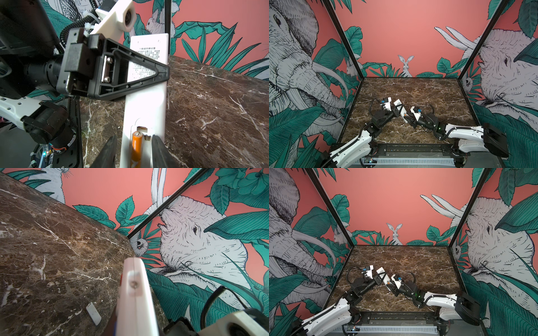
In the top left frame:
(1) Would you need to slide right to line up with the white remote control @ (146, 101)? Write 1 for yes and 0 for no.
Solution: 1
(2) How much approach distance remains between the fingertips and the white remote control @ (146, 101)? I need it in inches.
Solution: 1.1
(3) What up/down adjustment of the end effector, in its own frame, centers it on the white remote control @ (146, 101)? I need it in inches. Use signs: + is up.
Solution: 1.0
